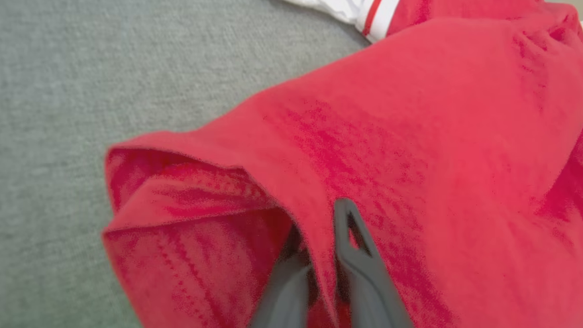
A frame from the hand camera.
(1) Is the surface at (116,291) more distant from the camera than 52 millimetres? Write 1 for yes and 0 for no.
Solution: 1
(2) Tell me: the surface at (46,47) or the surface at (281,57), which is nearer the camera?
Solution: The surface at (46,47)
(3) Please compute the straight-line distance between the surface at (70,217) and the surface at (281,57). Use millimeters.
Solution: 99 millimetres
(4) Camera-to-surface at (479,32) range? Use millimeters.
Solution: 147 millimetres
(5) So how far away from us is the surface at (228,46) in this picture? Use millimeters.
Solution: 140 millimetres
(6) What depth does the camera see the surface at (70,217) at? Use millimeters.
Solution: 97 millimetres
